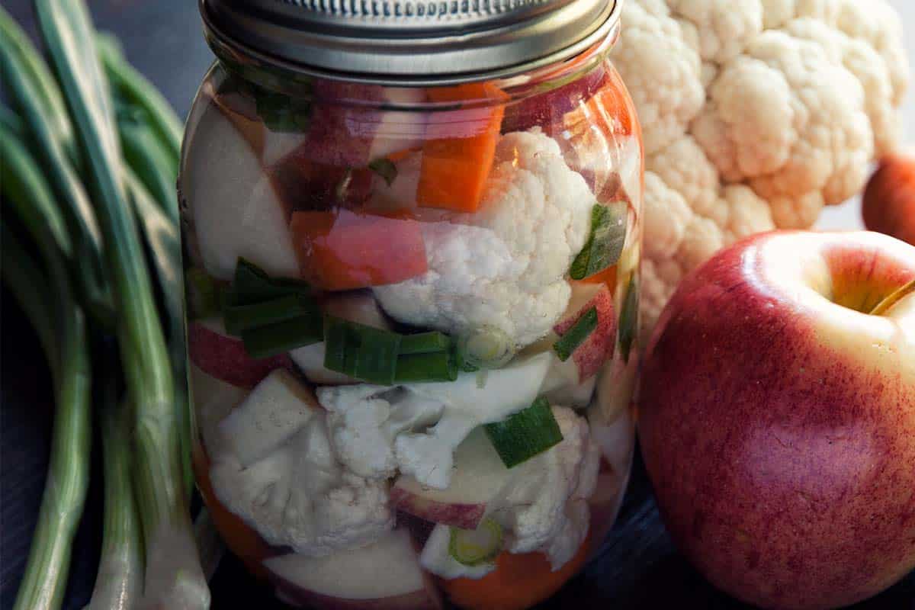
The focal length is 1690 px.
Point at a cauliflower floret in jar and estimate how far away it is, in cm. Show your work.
Pixel: (424, 418)
Endpoints: (334, 444), (540, 384)
Apparent size = √((540 - 334)² + (444 - 384)²) = 215 px
Actual size ≈ 4.5 cm
Depth = focal length × actual size / apparent size = 1690 × 4.5 / 215 = 35.4 cm
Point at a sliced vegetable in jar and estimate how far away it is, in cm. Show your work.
Pixel: (357, 248)
Endpoints: (293, 244), (425, 253)
Apparent size = √((425 - 293)² + (253 - 244)²) = 132 px
Actual size ≈ 2.6 cm
Depth = focal length × actual size / apparent size = 1690 × 2.6 / 132 = 33.3 cm
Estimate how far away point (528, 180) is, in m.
0.338
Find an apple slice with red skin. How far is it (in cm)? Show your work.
Pixel: (462, 487)
Endpoints: (402, 512), (502, 463)
Apparent size = √((502 - 402)² + (512 - 463)²) = 111 px
Actual size ≈ 2.4 cm
Depth = focal length × actual size / apparent size = 1690 × 2.4 / 111 = 36.5 cm
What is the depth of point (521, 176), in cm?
33.8
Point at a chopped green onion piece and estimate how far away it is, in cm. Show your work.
Pixel: (267, 313)
Endpoints: (224, 320), (316, 305)
Apparent size = √((316 - 224)² + (320 - 305)²) = 93 px
Actual size ≈ 1.9 cm
Depth = focal length × actual size / apparent size = 1690 × 1.9 / 93 = 34.5 cm
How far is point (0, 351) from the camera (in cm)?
47.6
